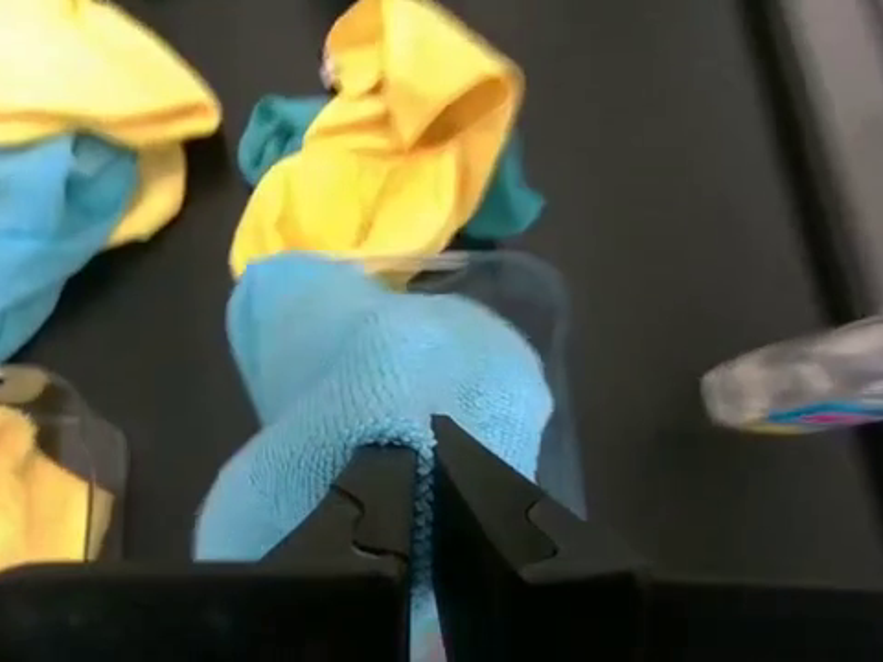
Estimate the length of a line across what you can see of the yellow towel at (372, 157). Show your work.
Actual size ≈ 12.5 cm
Edges: (309, 127), (475, 206)
Apparent size = √((475 - 309)² + (206 - 127)²) = 184 px
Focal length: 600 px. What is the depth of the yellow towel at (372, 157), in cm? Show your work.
Depth = focal length × actual size / apparent size = 600 × 12.5 / 184 = 40.8 cm
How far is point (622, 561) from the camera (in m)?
0.058
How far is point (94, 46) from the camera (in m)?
0.396
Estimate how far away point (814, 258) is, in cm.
45.2
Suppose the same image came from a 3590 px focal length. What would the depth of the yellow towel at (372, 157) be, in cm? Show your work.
Depth = focal length × actual size / apparent size = 3590 × 12.5 / 184 = 243.9 cm
